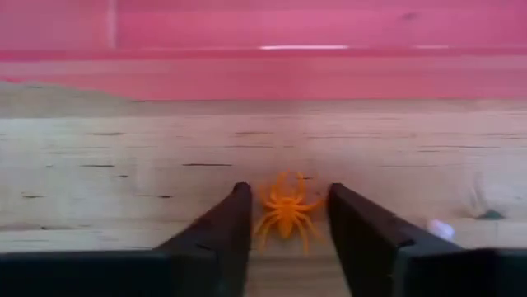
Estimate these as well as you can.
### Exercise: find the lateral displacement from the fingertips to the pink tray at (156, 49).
left: 0.053 meters

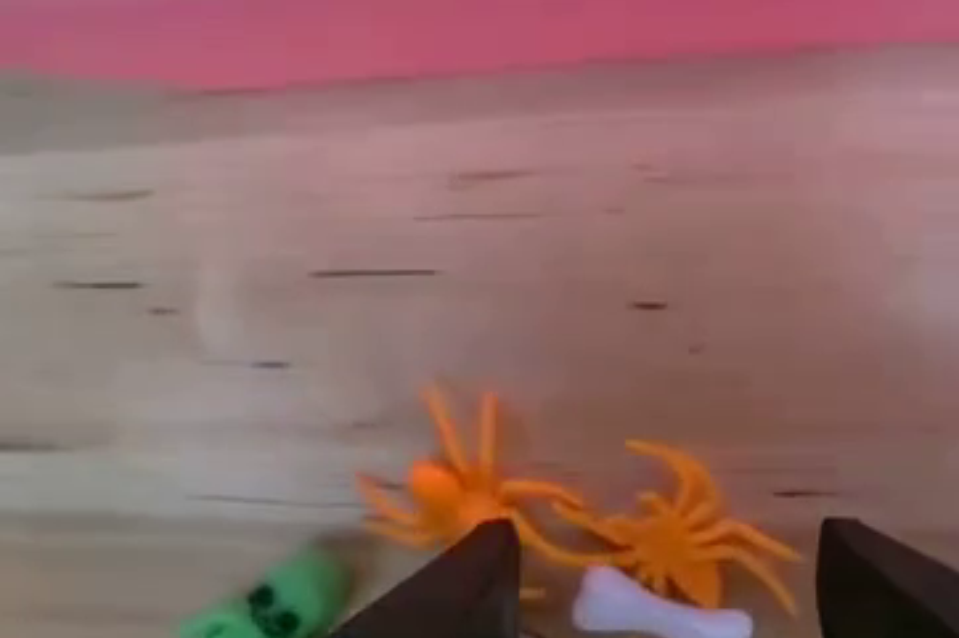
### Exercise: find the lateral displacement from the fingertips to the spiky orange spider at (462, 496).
left: 0.030 meters

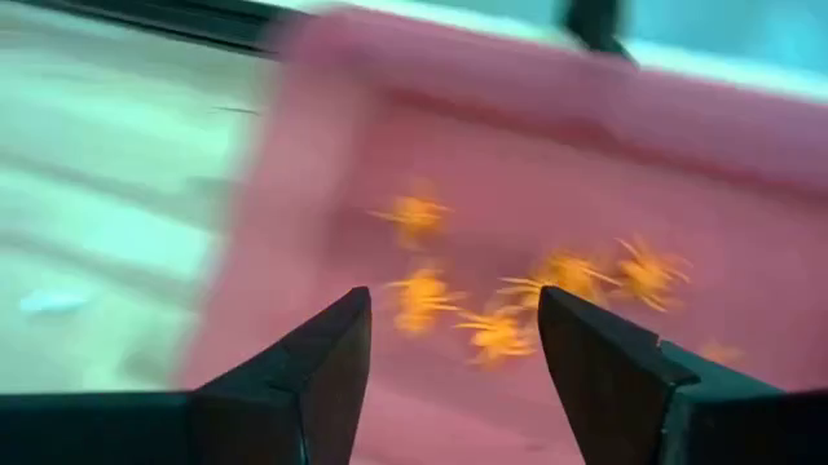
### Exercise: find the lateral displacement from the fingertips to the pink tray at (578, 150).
right: 0.058 meters

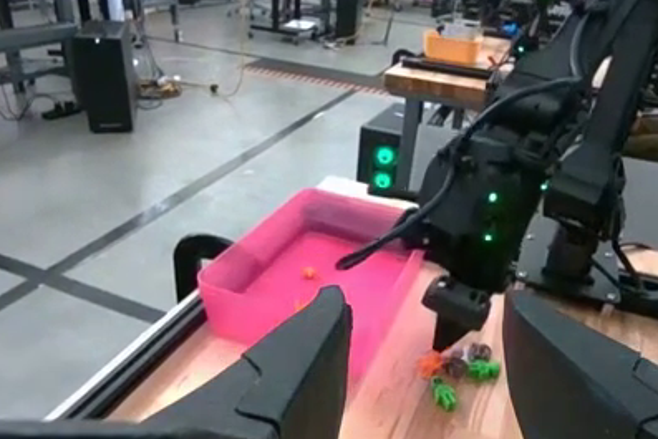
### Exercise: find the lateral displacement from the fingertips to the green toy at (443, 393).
right: 0.045 meters

